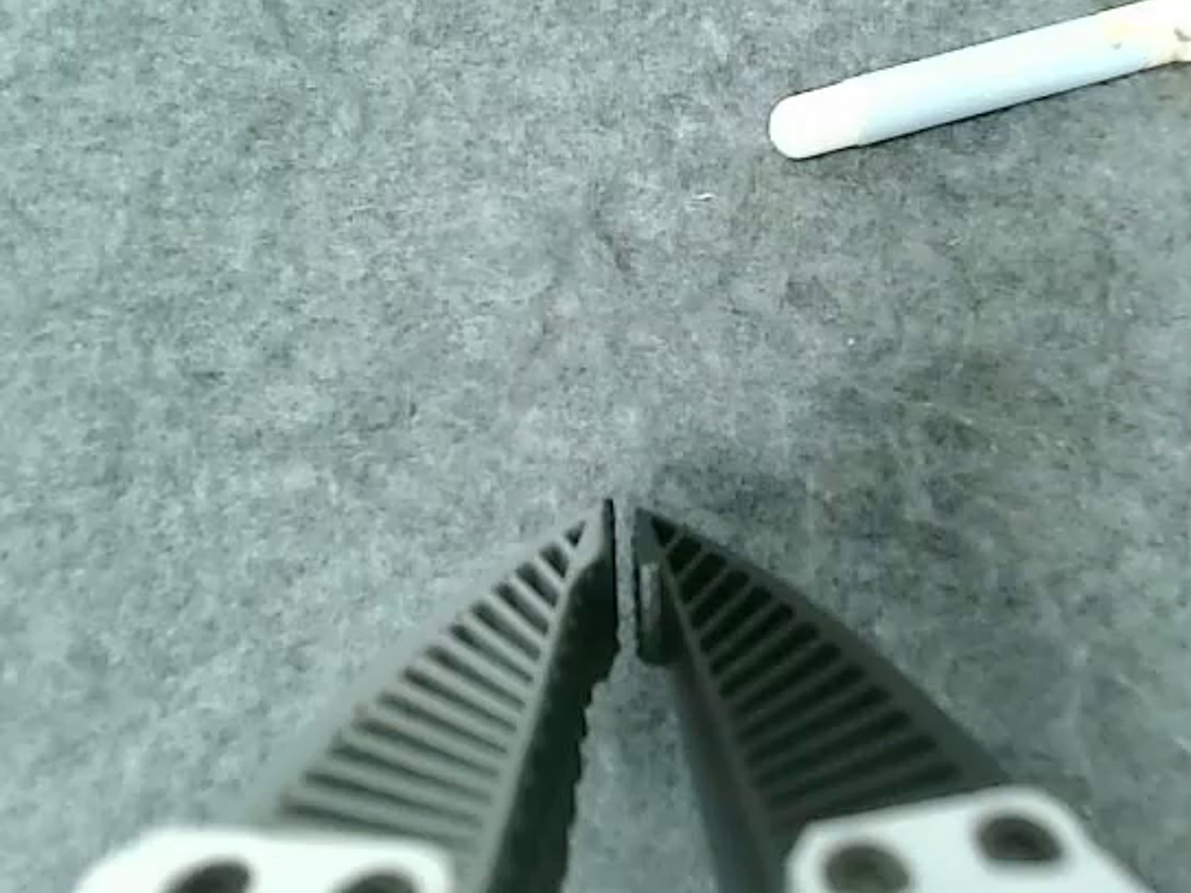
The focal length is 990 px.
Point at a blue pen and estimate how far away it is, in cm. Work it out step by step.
Location: (1093, 47)
Edges: (1080, 19), (1096, 82)
Size in pixels = sqrt((1096 - 1080)**2 + (82 - 19)**2) = 65 px
Physical size ~ 1.2 cm
Distance from the camera = focal length * physical size / size in pixels = 990 * 1.2 / 65 = 18.3 cm
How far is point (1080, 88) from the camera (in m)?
0.189
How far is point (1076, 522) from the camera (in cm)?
16.1
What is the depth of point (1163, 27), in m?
0.186
